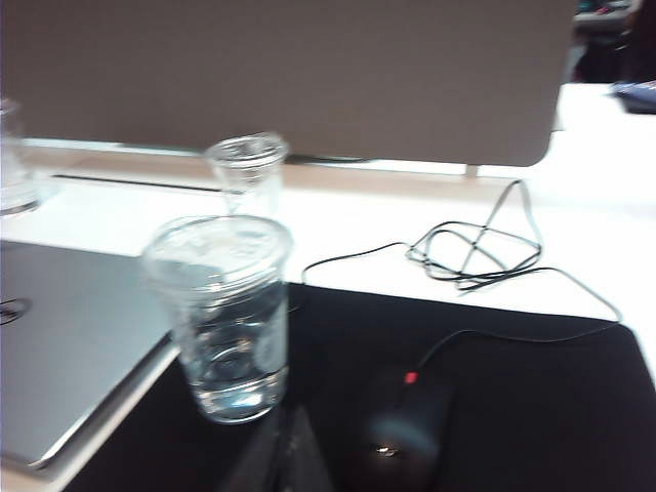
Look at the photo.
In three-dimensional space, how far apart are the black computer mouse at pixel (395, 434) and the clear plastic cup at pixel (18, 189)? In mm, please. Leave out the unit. 643
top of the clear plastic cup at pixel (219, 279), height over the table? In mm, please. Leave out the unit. 129
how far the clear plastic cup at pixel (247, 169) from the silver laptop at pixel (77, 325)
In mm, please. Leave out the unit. 222
